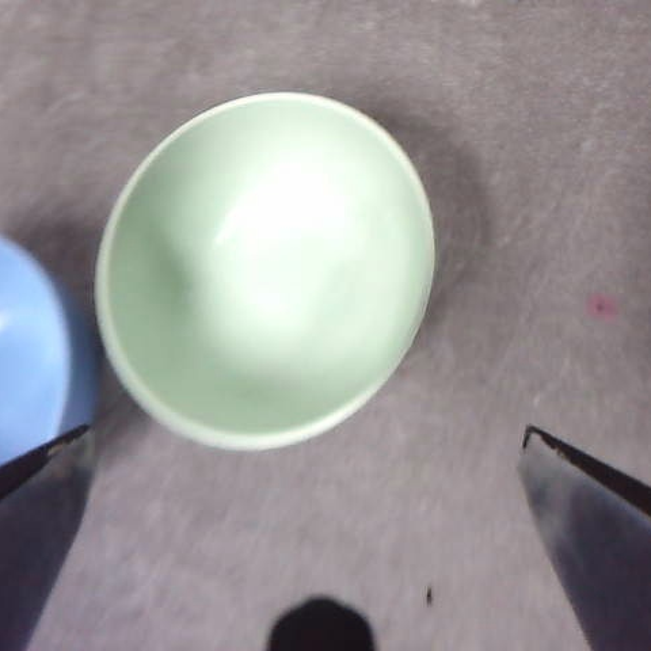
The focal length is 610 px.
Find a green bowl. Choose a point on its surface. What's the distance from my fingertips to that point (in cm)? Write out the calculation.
Where the fingertips would meet: at (311, 441), depth ≈ 13.4 cm
Green bowl: at (267, 263), depth ≈ 29.0 cm
Ahead = object depth − fingertip depth = 29.0 − 13.4 = 15.6 cm
Right of the fingertips ≈ -2.1 cm
Down from the fingertips ≈ -5.4 cm
Straight-line distance = √(ahead² + right² + down²) = √(15.6² + (-2.1)² + (-5.4)²) = 16.6 cm
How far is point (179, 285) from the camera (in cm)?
28.4
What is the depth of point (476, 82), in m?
0.279
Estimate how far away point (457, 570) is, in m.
0.248
